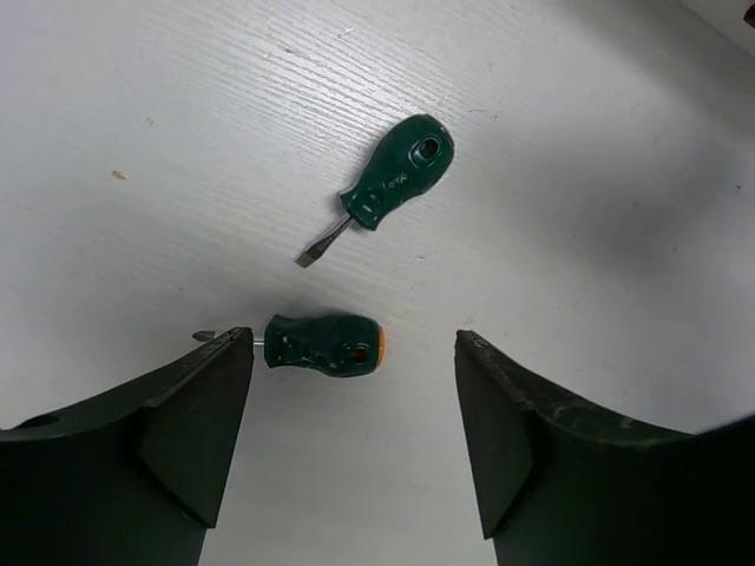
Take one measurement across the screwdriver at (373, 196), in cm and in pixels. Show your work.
Real span ≈ 10.0 cm
Edges: (303, 267), (444, 126)
Span in pixels = √((444 - 303)² + (267 - 126)²) = 199 px
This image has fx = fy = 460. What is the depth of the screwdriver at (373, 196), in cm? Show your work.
Distance from the camera = focal length · real span / span in pixels = 460 · 10.0 / 199 = 23.1 cm
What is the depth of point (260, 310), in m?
0.249
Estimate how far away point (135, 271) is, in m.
0.234
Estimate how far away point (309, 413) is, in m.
0.267
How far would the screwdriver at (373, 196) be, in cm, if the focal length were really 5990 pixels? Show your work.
Distance from the camera = focal length · real span / span in pixels = 5990 · 10.0 / 199 = 301.0 cm
